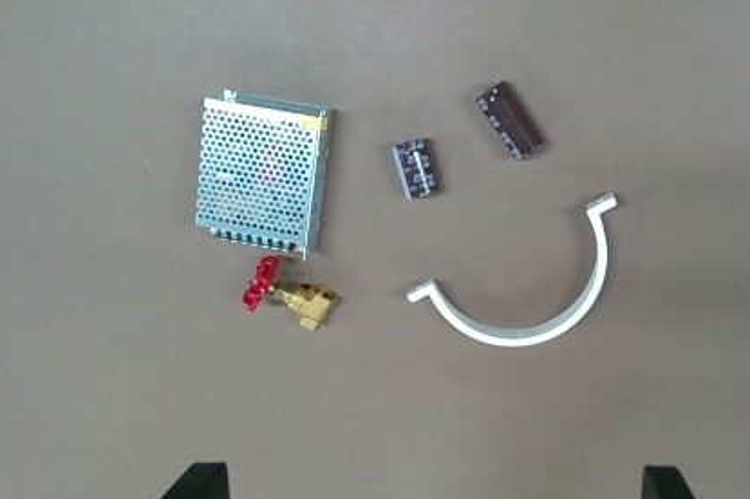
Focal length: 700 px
Tell me: right or left, which way does the perforated metal box near column 262, row 145 have to move to be centred across the width of the photo? Answer: right
Hey, quick question: would the perforated metal box near column 262, row 145 be narrow enough for the gripper if the fingers open to 6 inches? Yes or no? Answer: Yes.
